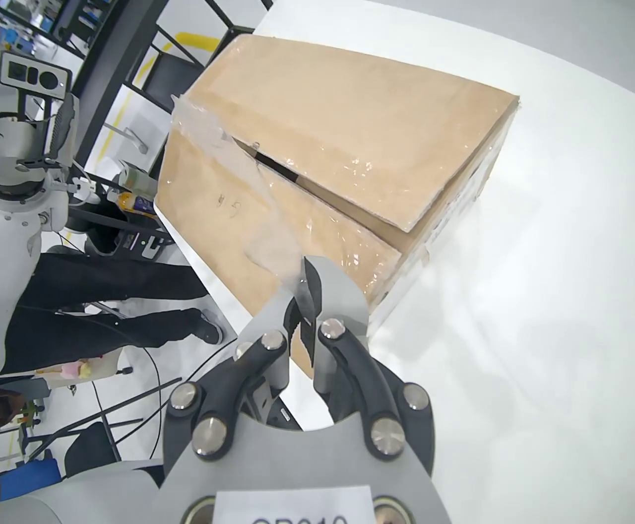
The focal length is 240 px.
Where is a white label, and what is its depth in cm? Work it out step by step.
Position in the image: (331, 504)
Endpoints: (215, 504), (372, 504)
Size in pixels = 372 - 215 = 157 px
Physical size ≈ 3.5 cm
Distance from the camera = focal length · physical size / size in pixels = 240 · 3.5 / 157 = 5.4 cm
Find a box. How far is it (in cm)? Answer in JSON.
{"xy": [382, 150], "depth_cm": 17.0}
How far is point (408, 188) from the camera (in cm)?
15.4
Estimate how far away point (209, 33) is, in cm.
145.5
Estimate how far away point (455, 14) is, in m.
0.878
